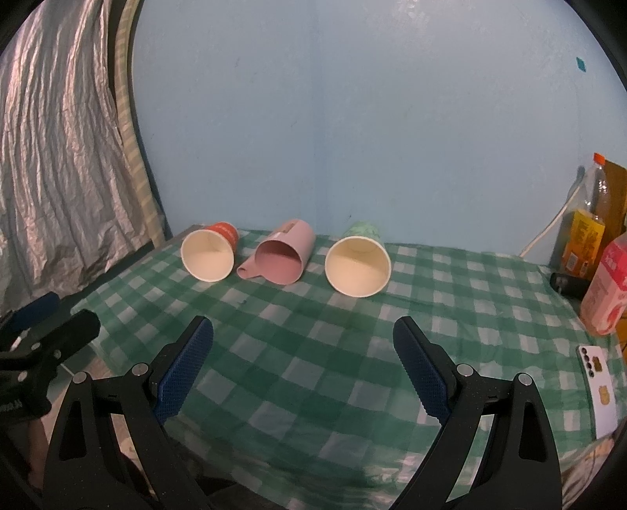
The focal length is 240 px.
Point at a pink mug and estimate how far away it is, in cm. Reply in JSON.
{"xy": [279, 259], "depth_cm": 38.1}
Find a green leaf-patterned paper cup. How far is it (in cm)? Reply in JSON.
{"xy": [357, 264], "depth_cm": 36.1}
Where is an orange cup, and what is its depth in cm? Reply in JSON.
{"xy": [207, 252], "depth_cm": 37.4}
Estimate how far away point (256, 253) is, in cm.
34.2
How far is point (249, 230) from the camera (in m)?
0.536
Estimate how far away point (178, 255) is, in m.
0.449
